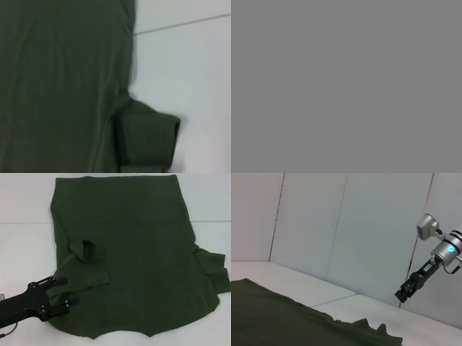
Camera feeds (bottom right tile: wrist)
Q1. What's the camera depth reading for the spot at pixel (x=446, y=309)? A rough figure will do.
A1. 833 millimetres

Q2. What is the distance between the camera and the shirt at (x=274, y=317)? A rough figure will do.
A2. 558 millimetres

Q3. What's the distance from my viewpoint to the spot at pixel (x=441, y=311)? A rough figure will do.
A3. 841 millimetres

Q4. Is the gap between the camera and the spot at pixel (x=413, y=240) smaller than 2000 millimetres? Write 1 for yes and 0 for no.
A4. 1

